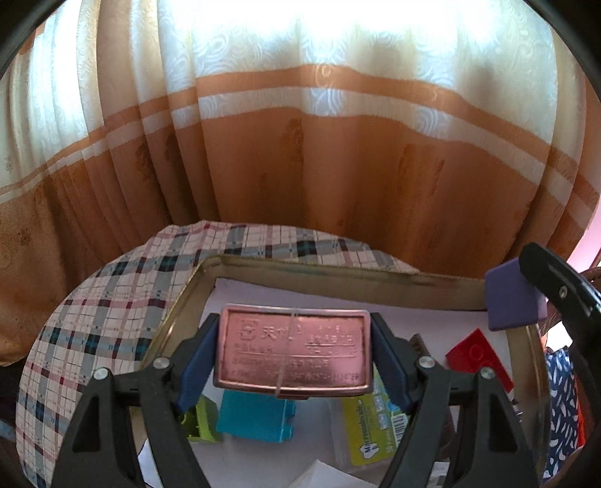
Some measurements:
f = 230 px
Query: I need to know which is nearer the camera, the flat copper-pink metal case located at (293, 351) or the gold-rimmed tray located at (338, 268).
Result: the flat copper-pink metal case
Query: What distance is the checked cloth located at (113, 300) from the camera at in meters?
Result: 0.204 m
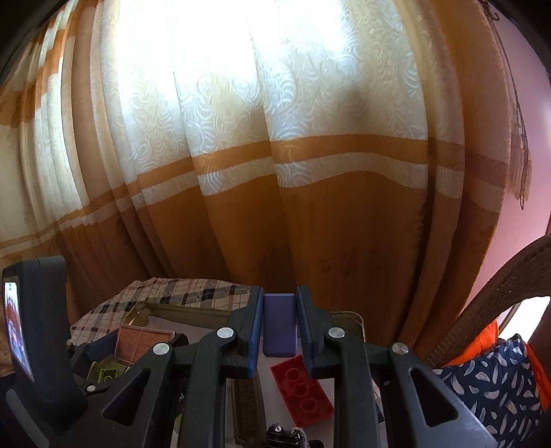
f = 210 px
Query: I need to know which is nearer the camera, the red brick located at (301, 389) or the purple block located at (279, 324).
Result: the purple block
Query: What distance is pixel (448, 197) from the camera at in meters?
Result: 0.197 m
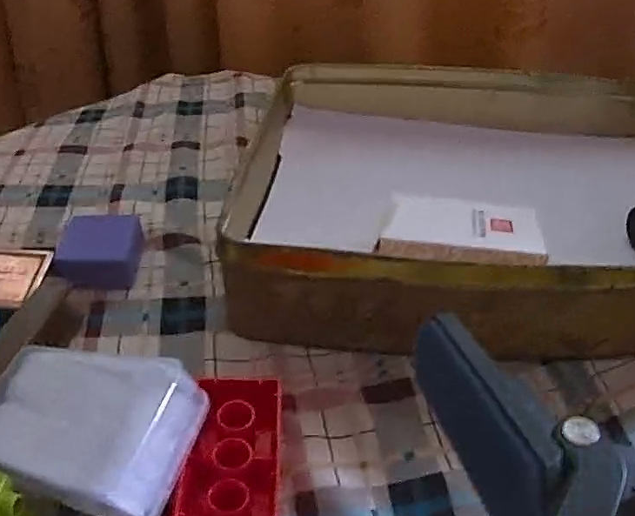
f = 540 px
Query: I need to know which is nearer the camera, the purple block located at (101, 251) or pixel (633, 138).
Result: the purple block located at (101, 251)
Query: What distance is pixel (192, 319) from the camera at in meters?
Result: 0.241 m
